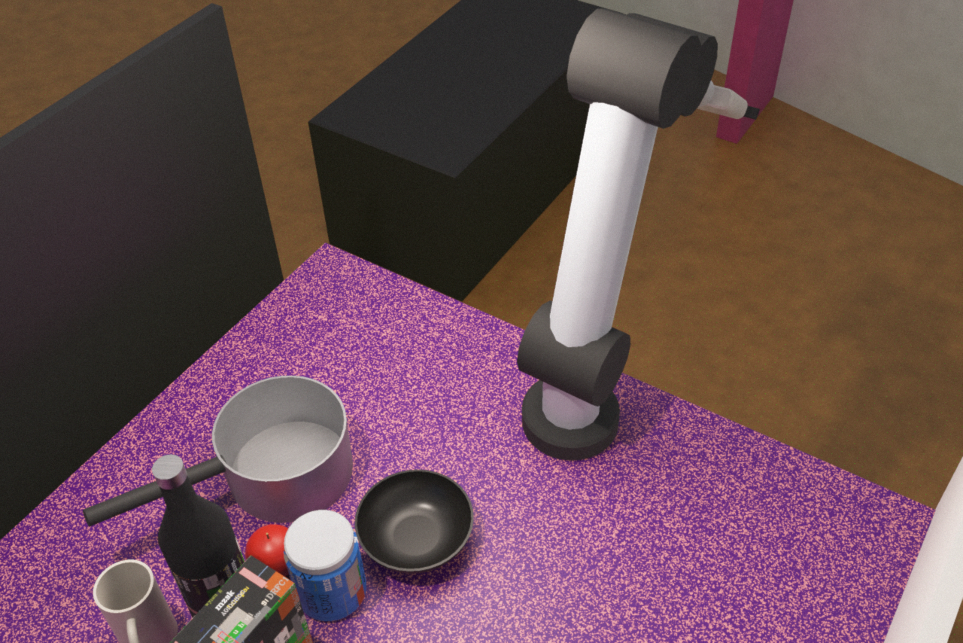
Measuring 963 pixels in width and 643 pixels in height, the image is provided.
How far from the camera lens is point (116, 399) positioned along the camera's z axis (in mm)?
1601

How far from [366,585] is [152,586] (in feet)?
0.82

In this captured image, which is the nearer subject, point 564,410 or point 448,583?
point 448,583

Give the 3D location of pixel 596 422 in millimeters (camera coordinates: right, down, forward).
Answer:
(154, 134, 1376)

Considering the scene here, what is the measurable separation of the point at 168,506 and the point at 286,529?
0.770 ft

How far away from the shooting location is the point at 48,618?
123.5cm

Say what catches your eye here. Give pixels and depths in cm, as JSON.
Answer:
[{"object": "pot", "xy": [267, 448], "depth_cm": 139.8}, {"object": "jar", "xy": [325, 565], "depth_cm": 114.0}]

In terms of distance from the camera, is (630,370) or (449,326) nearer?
(449,326)

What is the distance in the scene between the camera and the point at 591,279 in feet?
3.98

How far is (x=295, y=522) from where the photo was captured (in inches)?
46.47

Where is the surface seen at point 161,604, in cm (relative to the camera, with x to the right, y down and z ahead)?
(-36.1, 32.0, 116.2)

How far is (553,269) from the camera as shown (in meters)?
2.84

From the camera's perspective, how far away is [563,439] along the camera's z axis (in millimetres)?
1358

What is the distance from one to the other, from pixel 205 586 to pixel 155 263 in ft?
2.03

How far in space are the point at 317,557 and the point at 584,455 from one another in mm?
397

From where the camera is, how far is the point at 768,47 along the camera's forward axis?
309.3cm

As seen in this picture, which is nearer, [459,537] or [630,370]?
[459,537]

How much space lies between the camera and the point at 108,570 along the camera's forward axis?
115.0cm
